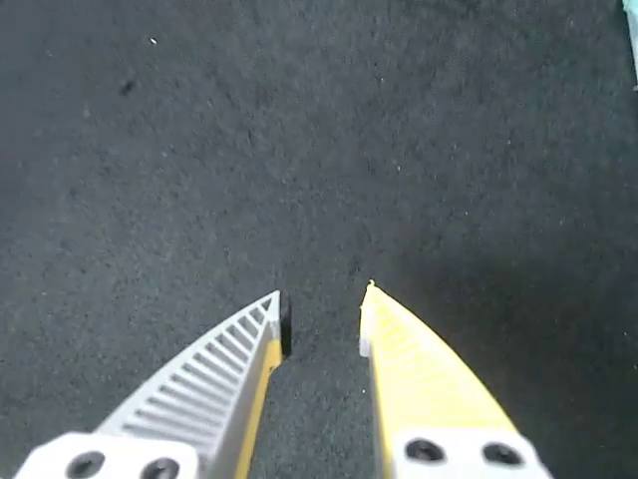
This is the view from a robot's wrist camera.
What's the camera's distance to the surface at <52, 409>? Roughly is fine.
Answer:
22 centimetres.
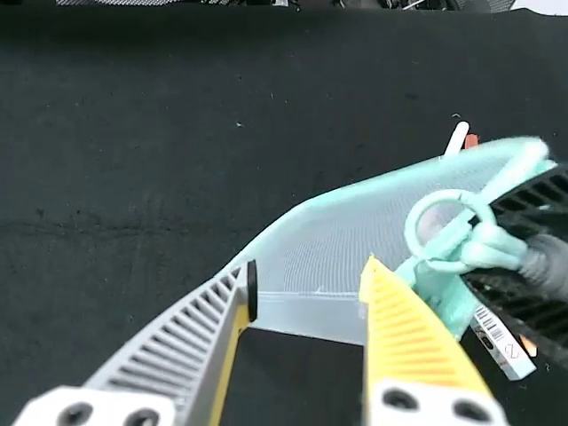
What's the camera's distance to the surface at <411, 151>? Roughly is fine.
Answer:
38 centimetres.
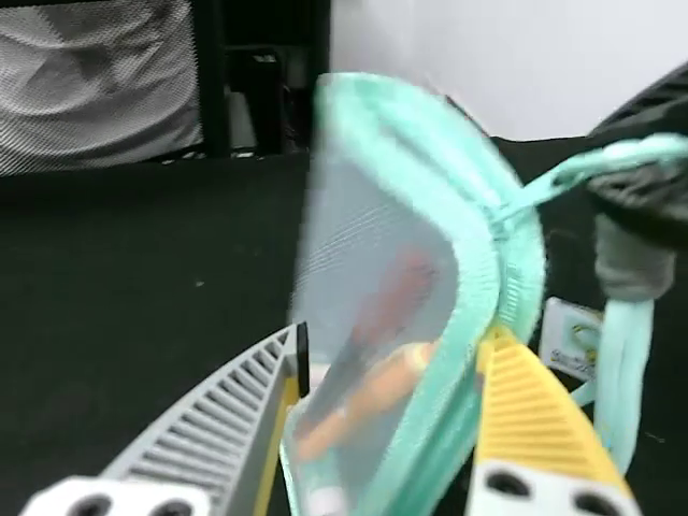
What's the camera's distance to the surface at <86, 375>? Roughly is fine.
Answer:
31 centimetres.
